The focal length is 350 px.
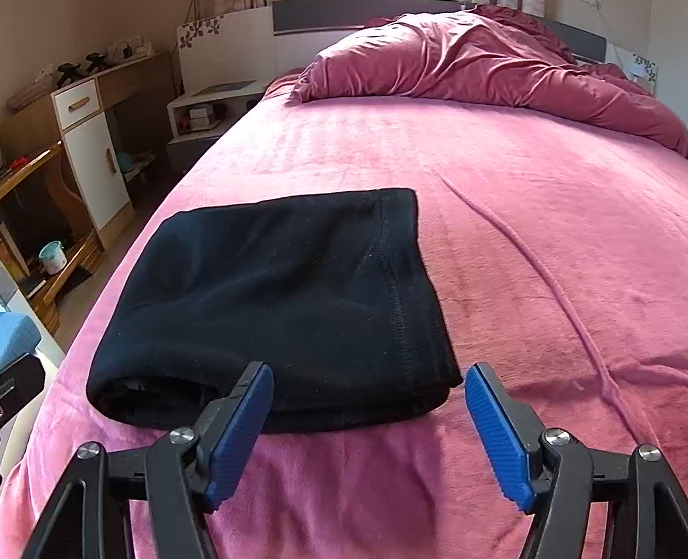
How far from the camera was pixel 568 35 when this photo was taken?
1213mm

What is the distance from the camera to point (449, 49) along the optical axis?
0.848 metres

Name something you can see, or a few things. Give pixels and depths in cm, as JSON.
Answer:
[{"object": "pants", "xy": [281, 304], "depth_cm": 24.8}]

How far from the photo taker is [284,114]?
83.7cm

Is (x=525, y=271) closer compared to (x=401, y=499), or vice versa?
(x=401, y=499)

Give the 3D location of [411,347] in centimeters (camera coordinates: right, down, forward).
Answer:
(4.1, 4.2, 20.7)

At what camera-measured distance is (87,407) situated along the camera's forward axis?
0.243m

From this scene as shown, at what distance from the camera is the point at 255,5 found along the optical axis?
4.094 ft

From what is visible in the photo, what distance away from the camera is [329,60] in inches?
34.35

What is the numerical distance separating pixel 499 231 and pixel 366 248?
0.197 m

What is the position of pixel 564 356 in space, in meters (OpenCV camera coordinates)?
(0.188, 0.068, 0.246)

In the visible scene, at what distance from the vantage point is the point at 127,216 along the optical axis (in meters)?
1.346

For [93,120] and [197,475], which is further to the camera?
[93,120]

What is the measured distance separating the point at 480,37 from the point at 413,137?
656mm

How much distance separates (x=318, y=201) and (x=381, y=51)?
2.655ft

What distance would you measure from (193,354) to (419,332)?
5.84 inches

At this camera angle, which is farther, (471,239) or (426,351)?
(471,239)

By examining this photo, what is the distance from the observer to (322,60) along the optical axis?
884mm
